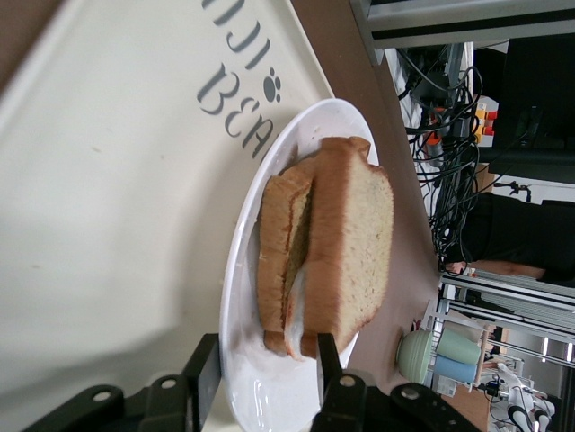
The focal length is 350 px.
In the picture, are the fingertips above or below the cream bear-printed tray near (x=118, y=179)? below
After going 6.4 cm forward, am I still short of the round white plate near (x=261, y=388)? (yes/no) no
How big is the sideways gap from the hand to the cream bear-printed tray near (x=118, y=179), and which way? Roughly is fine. left 2 in
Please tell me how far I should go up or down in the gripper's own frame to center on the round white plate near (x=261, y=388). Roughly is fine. down 2 in
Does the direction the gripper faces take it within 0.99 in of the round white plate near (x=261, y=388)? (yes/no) no
